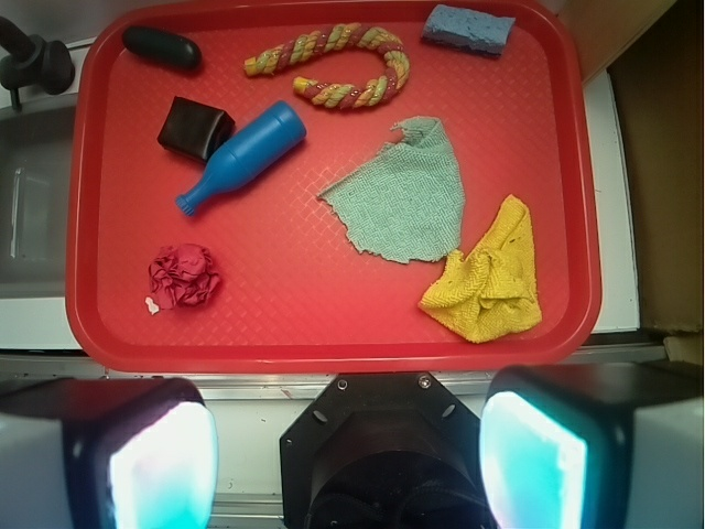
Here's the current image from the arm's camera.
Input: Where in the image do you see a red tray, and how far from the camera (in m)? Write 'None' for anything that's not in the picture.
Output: (332,320), 0.276 m
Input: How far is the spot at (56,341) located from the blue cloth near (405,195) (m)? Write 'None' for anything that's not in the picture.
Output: Approx. 0.307 m
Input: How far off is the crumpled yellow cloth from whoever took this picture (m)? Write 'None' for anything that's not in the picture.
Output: Approx. 0.244 m
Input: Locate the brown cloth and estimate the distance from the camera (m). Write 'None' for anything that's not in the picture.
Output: None
